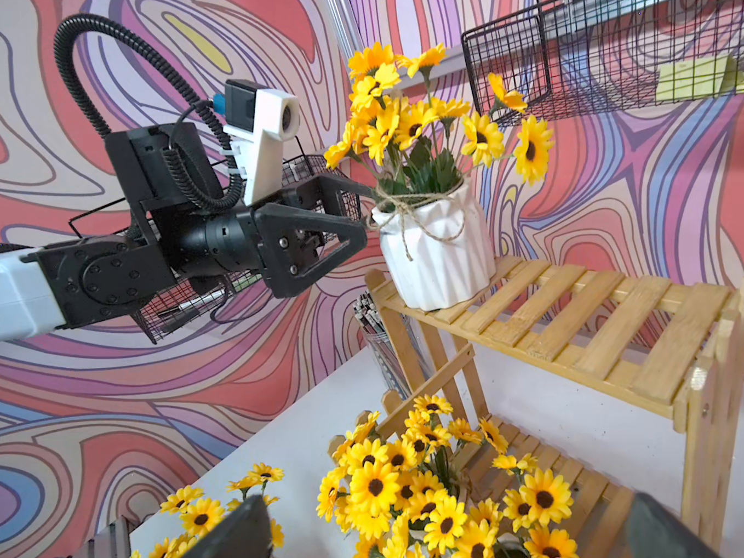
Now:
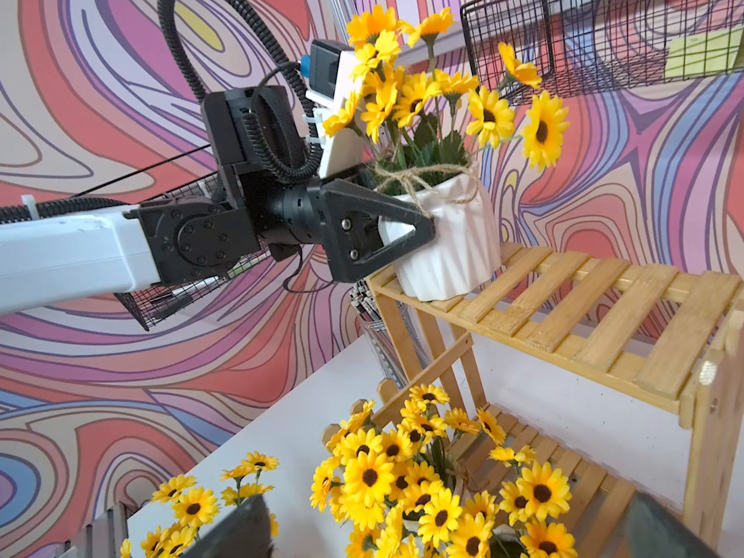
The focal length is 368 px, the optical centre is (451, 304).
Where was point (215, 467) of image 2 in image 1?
[220, 479]
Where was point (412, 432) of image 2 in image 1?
[416, 441]
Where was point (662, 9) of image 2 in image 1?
[653, 34]
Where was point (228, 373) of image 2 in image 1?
[232, 385]
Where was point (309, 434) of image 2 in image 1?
[312, 446]
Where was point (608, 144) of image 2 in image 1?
[604, 161]
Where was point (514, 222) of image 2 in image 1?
[513, 236]
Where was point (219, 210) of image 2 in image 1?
moved
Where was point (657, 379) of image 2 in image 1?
[652, 386]
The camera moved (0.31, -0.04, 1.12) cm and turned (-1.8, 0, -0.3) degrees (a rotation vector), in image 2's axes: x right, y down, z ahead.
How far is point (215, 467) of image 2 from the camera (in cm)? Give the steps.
Same point in image 1: (220, 479)
Lens distortion: small, but non-square pixels can throw off triangulation
Depth by eye ≈ 62.3 cm
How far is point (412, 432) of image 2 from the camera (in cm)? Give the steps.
Same point in image 1: (416, 441)
Lens distortion: small, but non-square pixels can throw off triangulation
Depth by eye ≈ 35.1 cm
